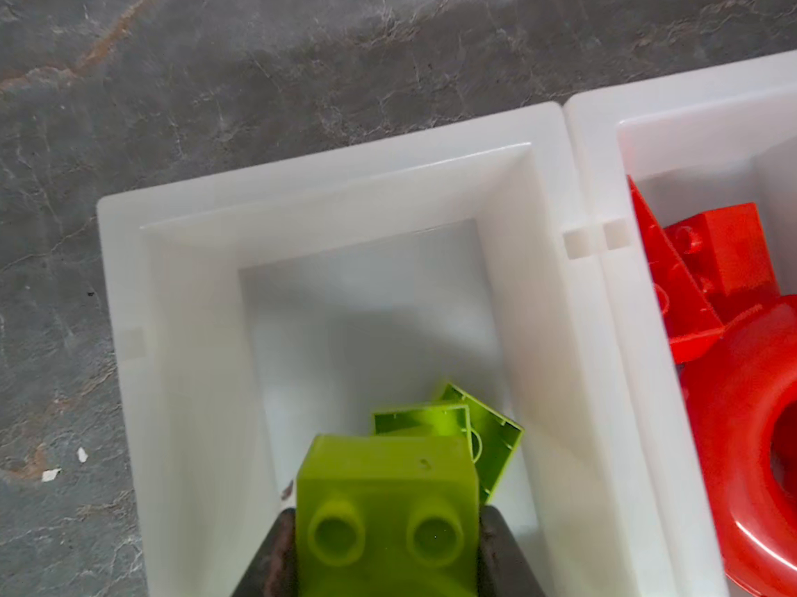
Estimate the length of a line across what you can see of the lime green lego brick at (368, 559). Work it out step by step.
Real size ≈ 2.9 cm
Opposite edges: (298, 559), (476, 559)
Size in the image = 476 − 298 = 178 px
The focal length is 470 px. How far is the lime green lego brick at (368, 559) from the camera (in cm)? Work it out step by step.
Depth = focal length × real size / size in the image = 470 × 2.9 / 178 = 7.7 cm
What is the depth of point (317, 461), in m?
0.084
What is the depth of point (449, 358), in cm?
18.7
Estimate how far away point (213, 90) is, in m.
0.201
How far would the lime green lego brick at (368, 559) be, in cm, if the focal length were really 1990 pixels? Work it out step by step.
Depth = focal length × real size / size in the image = 1990 × 2.9 / 178 = 32.4 cm
